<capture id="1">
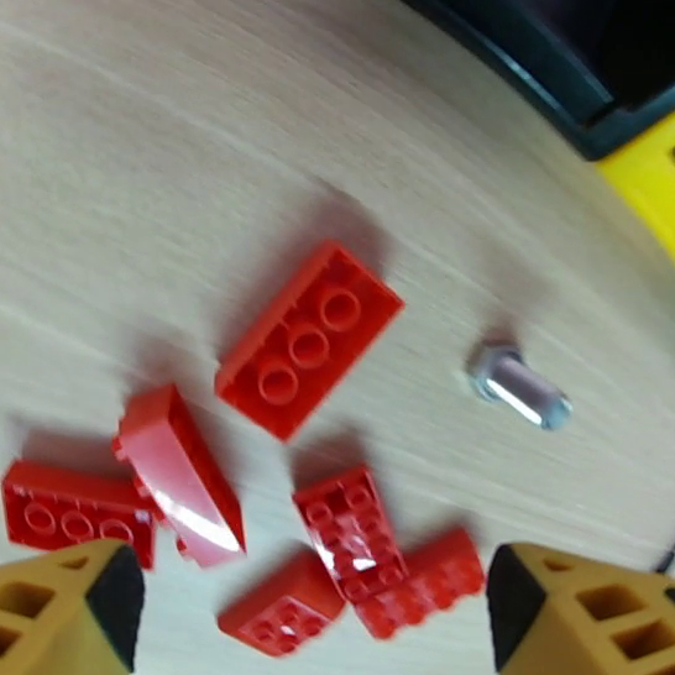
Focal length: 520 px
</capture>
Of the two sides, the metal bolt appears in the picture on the right.
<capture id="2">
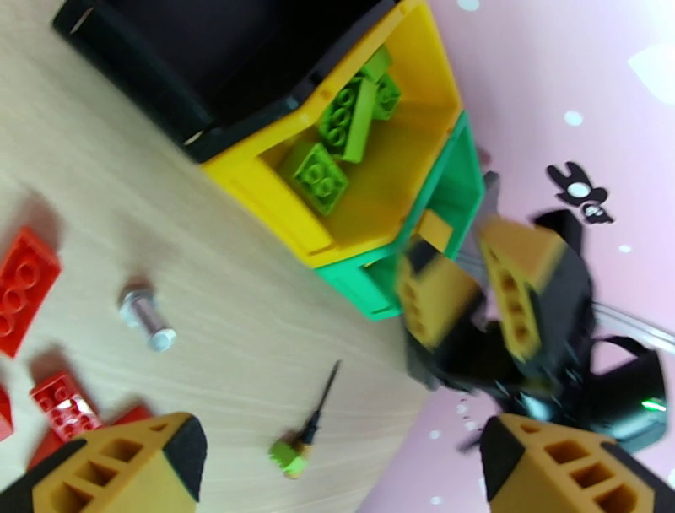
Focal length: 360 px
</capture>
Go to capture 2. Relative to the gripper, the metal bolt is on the left.
